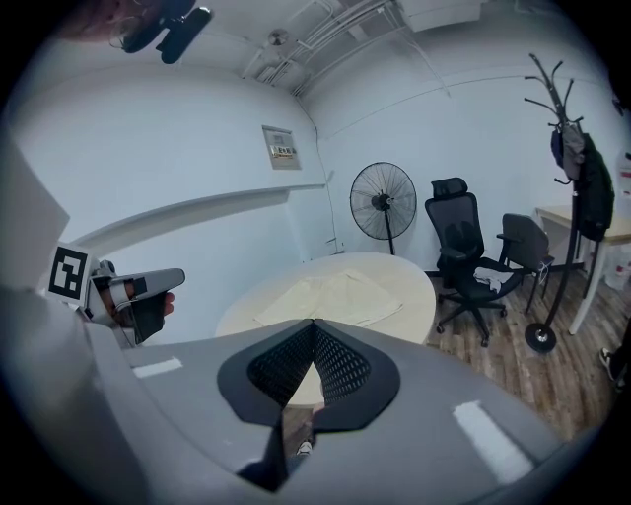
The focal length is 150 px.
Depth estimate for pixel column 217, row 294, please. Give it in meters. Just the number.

1.066

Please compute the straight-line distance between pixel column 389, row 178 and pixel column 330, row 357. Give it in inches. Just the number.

63.3

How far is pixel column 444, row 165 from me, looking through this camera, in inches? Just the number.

43.8

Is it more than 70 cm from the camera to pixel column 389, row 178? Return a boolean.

True

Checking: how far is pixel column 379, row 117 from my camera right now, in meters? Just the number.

1.318

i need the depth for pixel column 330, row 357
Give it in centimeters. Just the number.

8.2

